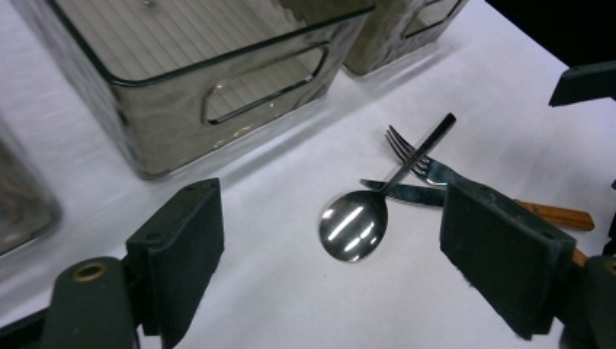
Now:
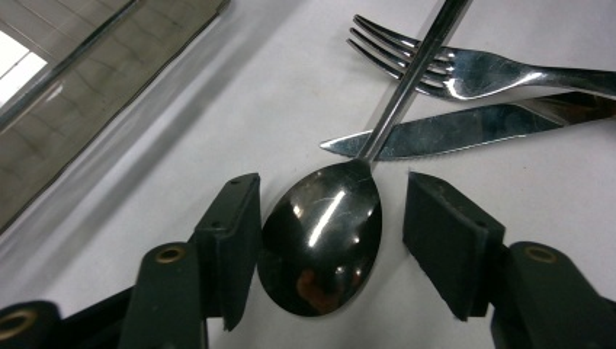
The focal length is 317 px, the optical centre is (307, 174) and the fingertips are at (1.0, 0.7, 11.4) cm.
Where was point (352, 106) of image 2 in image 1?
[378, 167]
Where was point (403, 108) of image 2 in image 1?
[402, 177]
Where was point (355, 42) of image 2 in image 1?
[388, 137]
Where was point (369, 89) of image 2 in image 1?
[387, 162]
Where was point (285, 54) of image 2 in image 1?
[348, 129]
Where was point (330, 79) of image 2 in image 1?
[369, 150]
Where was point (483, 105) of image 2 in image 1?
[439, 189]
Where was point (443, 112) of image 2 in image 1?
[420, 186]
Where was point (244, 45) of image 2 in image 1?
[328, 117]
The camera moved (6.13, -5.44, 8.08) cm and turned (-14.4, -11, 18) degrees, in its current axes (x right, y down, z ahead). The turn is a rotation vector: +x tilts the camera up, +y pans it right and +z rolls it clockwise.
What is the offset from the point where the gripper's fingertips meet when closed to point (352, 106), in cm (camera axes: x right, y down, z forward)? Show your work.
Match in image 1: (378, 167)
Lens distortion: small
With the camera's turn undone = (378, 167) rotated by (14.4, 11, -18) degrees = (430, 48)
Disparity in x = 430 - 352 = 78 px
Pixels from centre = 430 - 307 = 123 px
Depth = (focal length × move right - pixels from centre × move ahead) / disparity = (317 × 6.13 - 123 × 8.08) / 78 = (1943.21 - 993.84) / 78 = 949.37 / 78 = 12.2 cm
Right of the camera = (x - centre x) × depth / focal length = (352 - 307) × 12.2 / 317 = 1.7 cm
Down from the camera = (y - centre y) × depth / focal length = (106 - 174) × 12.2 / 317 = -2.6 cm
From the fingertips = (right, down, depth) - fingertips = (1.7, -2.6, 12.2) - (1.0, 0.7, 11.4) = (0.7, -3.3, 0.8) cm
Is that point where the fingertips would close? no
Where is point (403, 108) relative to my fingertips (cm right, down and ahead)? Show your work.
Match in image 1: (402, 177)
Lens distortion: small
With the camera's turn undone = (402, 177) rotated by (14.4, 11, -18) degrees = (461, 49)
Disparity in y = 49 - 108 = -59 px
Pixels from centre = 49 - 174 = -125 px
Depth = (focal length × move down - pixels from centre × move ahead) / disparity = (317 × (-5.44) - (-125) × 8.08) / (-59) = (-1724.48 - (-1010)) / (-59) = -714.48 / (-59) = 12.1 cm
Right of the camera = (x - centre x) × depth / focal length = (403 - 307) × 12.1 / 317 = 3.7 cm
Down from the camera = (y - centre y) × depth / focal length = (108 - 174) × 12.1 / 317 = -2.5 cm
From the fingertips = (right, down, depth) - fingertips = (3.7, -2.5, 12.1) - (1.0, 0.7, 11.4) = (2.7, -3.2, 0.7) cm
Is that point where the fingertips would close? no
